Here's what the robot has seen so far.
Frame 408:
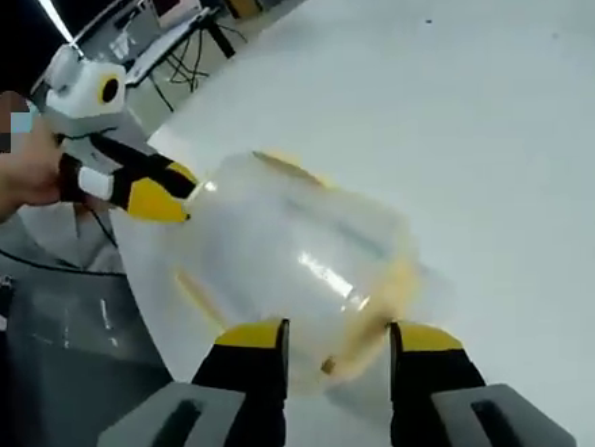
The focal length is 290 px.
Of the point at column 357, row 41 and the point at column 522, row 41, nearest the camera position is the point at column 522, row 41.
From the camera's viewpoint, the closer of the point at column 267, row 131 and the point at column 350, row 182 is the point at column 350, row 182.
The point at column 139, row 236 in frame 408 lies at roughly forty centimetres from the camera.
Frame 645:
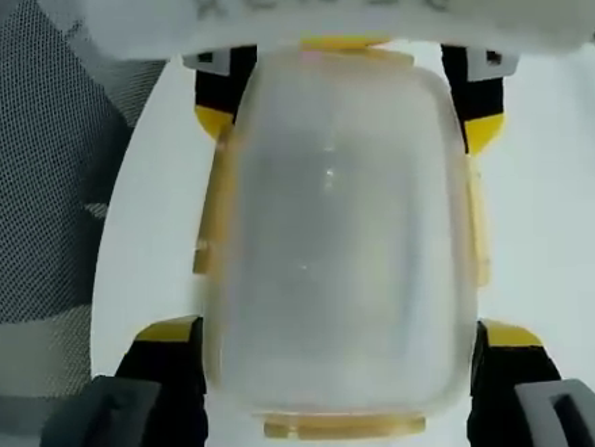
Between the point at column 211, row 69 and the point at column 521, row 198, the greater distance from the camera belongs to the point at column 521, row 198.
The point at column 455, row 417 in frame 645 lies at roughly fifteen centimetres from the camera.
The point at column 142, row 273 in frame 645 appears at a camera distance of seventeen centimetres.
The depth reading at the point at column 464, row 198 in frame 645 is sixteen centimetres.
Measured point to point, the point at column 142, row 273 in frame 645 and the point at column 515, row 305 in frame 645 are twenty-seven centimetres apart.
